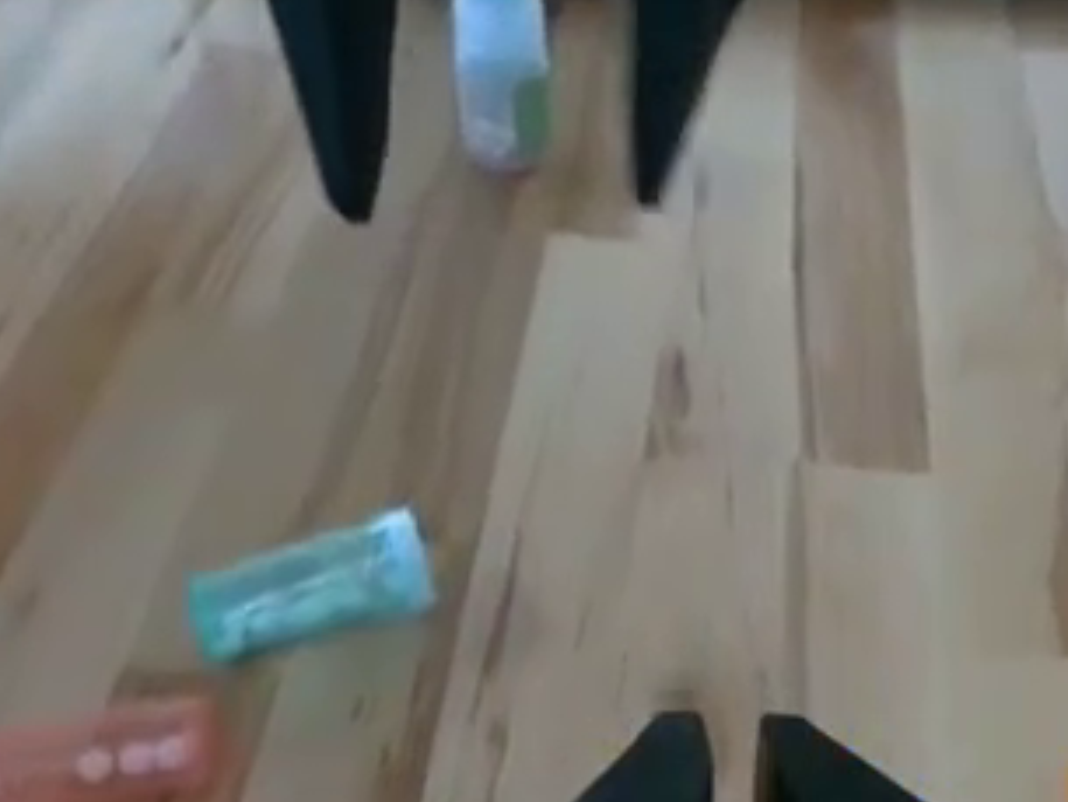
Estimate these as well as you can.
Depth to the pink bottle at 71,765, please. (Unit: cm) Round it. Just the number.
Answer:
27
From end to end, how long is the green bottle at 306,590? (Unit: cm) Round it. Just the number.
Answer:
6
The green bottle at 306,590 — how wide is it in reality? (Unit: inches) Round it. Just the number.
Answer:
1
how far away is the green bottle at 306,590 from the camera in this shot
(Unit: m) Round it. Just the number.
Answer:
0.30
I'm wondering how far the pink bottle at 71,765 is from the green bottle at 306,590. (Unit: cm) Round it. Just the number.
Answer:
7
